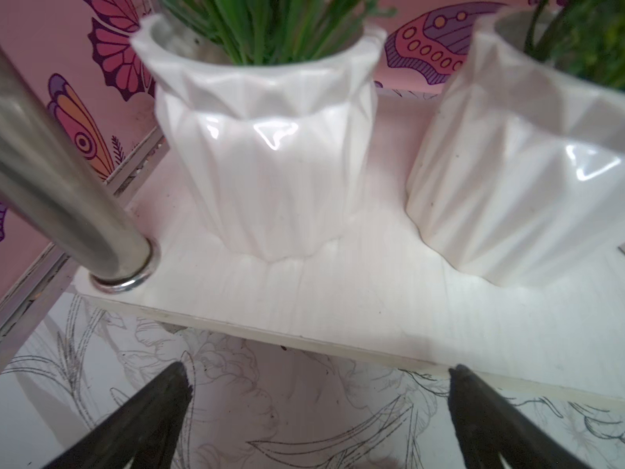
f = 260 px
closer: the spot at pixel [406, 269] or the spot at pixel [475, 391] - The spot at pixel [475, 391].
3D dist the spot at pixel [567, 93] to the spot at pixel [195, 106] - 10.7cm.
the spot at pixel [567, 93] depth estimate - 6.9cm.
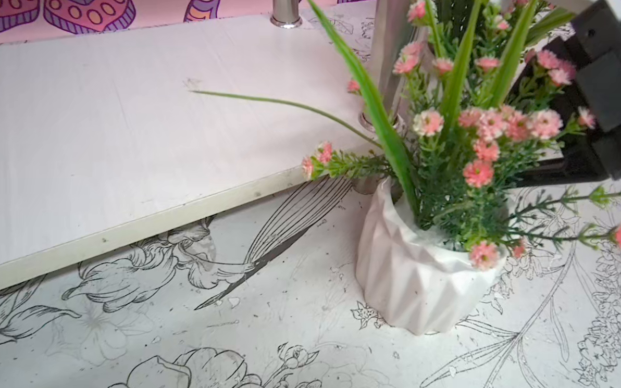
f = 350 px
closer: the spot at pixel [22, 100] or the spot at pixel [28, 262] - The spot at pixel [28, 262].
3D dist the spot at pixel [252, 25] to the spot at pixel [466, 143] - 27.9cm.
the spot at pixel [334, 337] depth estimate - 22.2cm.
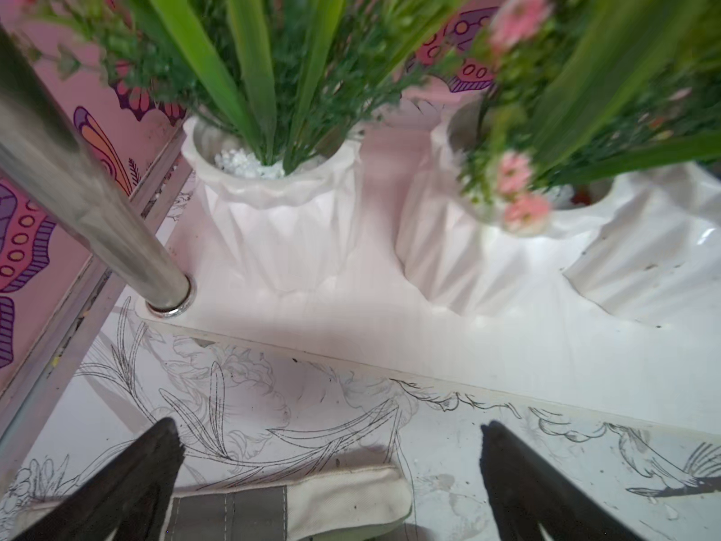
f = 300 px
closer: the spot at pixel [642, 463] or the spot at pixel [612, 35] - The spot at pixel [612, 35].
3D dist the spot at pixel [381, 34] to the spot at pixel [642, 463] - 28.7cm.
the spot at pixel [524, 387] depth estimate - 17.3cm.
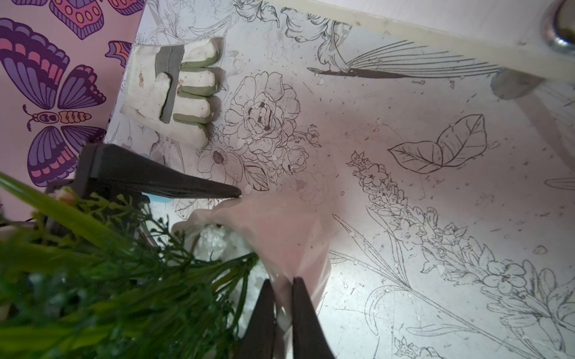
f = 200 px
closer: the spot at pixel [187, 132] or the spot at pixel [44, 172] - The spot at pixel [187, 132].
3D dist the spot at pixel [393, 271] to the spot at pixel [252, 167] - 17.8cm.
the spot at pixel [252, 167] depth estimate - 25.4cm.
